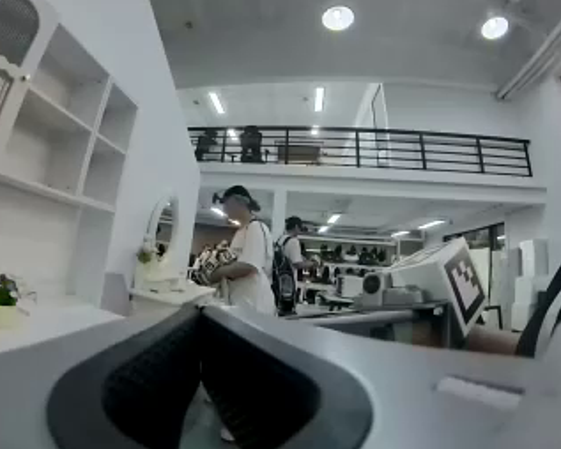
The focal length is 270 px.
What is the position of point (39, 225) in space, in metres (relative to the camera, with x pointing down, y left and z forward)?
(0.047, 1.087, 0.915)

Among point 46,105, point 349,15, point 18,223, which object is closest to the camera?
point 46,105

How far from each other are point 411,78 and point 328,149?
9.606 ft

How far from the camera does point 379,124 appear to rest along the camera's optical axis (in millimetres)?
5901

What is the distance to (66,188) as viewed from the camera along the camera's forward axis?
88.5 cm

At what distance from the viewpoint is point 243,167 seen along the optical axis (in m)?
5.02

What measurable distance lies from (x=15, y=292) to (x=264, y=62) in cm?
613.6

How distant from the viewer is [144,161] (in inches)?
72.19

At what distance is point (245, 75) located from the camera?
5.36 metres

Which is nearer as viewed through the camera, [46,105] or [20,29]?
[20,29]

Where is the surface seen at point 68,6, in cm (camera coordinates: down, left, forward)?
(-109.9, 100.1, 77.1)

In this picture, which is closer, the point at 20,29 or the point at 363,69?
the point at 20,29

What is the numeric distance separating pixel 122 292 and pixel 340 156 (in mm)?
4656

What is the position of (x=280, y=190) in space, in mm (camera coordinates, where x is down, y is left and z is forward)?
(-640, -12, 5059)

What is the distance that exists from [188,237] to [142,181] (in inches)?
49.78

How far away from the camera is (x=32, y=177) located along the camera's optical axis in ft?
2.69

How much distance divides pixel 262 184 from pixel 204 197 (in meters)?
1.29

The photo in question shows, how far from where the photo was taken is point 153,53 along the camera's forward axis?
1729mm

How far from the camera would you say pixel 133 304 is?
68.15 inches

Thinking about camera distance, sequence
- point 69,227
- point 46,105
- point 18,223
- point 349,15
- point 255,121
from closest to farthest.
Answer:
point 46,105, point 18,223, point 69,227, point 349,15, point 255,121

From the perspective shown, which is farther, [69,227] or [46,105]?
[69,227]

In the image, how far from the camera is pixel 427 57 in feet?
17.61

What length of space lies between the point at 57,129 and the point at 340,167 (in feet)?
15.57
